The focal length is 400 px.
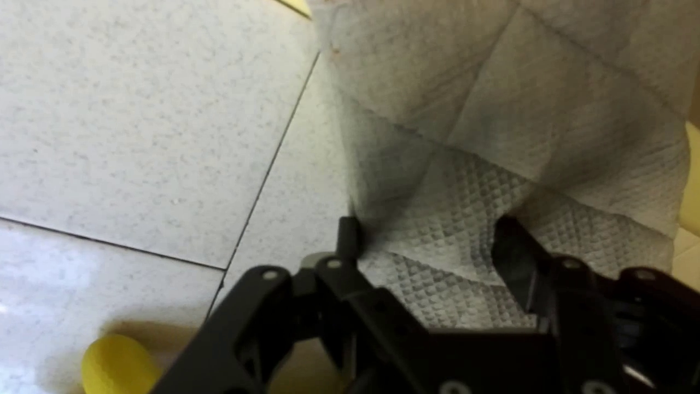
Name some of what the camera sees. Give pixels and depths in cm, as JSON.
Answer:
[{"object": "grey quilted cloth", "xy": [481, 109], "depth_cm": 13.3}]

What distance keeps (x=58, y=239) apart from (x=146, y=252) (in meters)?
0.03

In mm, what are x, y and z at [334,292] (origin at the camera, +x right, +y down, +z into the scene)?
(-5, 25, 107)

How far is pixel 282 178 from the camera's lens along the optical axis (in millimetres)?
166

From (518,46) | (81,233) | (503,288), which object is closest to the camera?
(518,46)

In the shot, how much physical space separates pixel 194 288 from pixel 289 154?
70 mm

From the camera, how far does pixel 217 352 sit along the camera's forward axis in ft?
0.28

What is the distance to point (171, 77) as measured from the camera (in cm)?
14.0

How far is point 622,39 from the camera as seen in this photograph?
0.14m

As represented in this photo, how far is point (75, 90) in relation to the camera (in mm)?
132

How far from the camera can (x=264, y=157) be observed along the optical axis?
160 mm

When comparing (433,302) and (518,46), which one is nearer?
(518,46)

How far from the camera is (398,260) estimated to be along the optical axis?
15.6cm

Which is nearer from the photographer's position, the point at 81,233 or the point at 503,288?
the point at 81,233

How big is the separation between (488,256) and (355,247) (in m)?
0.06

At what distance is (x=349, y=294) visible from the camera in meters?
0.10

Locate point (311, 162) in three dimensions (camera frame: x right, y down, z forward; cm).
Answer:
(-1.7, -1.5, 16.8)

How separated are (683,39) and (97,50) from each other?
8.01 inches
